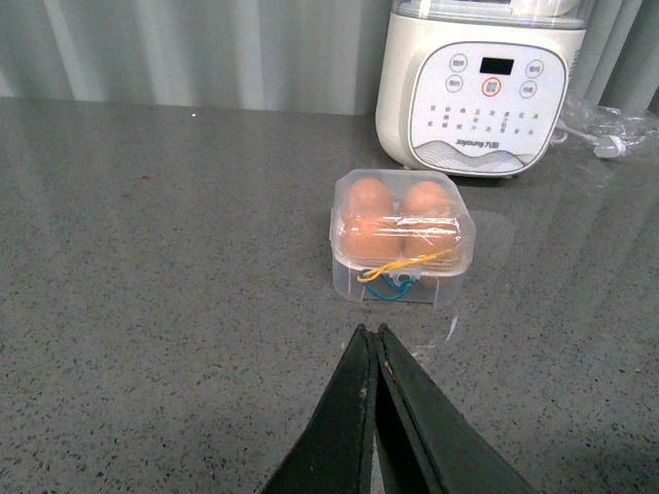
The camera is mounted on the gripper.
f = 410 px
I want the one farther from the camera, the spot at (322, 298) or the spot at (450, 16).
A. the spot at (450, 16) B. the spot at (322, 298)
A
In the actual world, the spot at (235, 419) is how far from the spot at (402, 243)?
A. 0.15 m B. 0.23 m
A
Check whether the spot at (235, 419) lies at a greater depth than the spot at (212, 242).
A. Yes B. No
B
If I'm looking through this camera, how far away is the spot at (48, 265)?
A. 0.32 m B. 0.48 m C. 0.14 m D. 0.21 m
A
